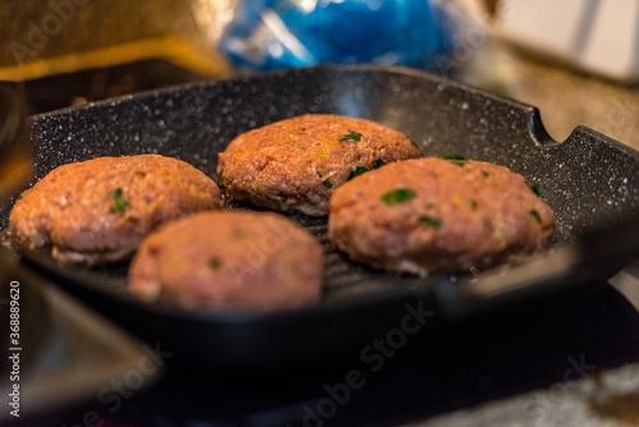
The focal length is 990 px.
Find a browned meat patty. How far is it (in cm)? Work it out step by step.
Location: (438, 216)
Edge pixels: (329, 219), (554, 216)
Apparent size = √((554 − 329)² + (219 − 216)²) = 225 px
True size ≈ 10.0 cm
Depth = focal length × true size / apparent size = 990 × 10.0 / 225 = 44.0 cm
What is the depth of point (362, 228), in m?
0.441
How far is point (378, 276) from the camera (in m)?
0.451
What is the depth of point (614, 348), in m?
0.418
